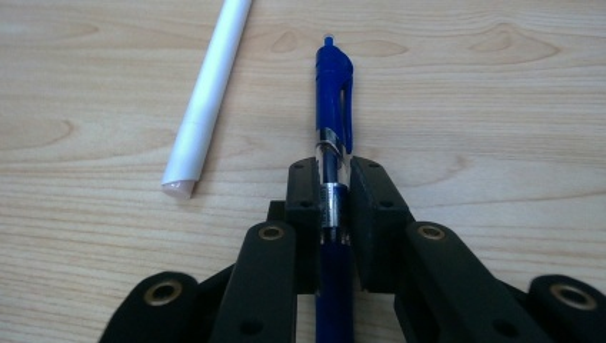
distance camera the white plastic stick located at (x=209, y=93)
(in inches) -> 5.1 inches.
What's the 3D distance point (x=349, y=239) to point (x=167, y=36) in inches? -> 5.6 inches.
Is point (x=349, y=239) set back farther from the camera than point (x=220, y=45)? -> No.
